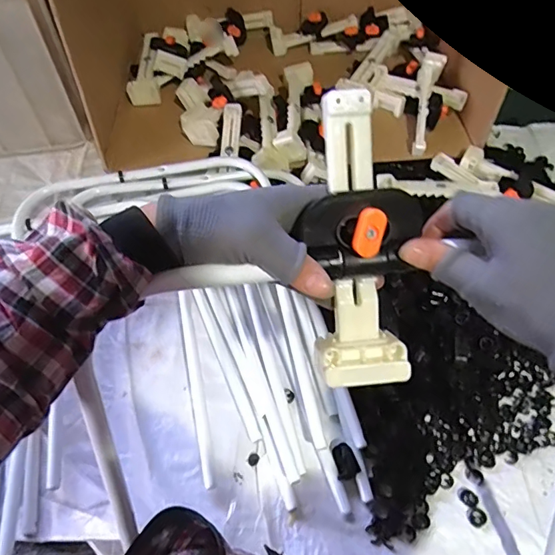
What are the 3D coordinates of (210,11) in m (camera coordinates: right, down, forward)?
(-0.158, -0.626, 1.144)

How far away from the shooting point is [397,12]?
112.4 centimetres

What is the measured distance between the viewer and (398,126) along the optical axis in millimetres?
991

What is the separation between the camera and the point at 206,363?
671 millimetres

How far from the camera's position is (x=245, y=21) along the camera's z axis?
115.2cm

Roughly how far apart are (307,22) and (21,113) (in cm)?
66.1

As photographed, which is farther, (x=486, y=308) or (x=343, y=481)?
(x=343, y=481)

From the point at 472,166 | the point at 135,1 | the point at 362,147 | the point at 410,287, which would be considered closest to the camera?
the point at 362,147

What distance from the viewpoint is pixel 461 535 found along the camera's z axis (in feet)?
1.891

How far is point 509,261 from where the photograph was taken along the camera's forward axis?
0.917ft

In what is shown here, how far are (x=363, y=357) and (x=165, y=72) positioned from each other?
92.0 cm

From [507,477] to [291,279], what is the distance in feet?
1.625

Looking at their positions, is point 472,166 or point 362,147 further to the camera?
point 472,166

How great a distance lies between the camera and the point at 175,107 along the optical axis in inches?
42.49

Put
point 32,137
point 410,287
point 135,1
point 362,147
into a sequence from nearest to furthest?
point 362,147 → point 410,287 → point 32,137 → point 135,1

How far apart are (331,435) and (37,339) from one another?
456mm

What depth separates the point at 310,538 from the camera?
0.569 m

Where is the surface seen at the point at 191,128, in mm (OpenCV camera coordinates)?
(-169, -292, 949)

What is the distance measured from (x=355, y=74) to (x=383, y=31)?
198mm

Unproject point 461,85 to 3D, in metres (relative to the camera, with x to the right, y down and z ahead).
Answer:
(0.364, -0.380, 0.957)

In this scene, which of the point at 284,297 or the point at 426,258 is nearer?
the point at 426,258

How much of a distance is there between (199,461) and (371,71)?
0.830 m

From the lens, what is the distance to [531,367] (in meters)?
0.680
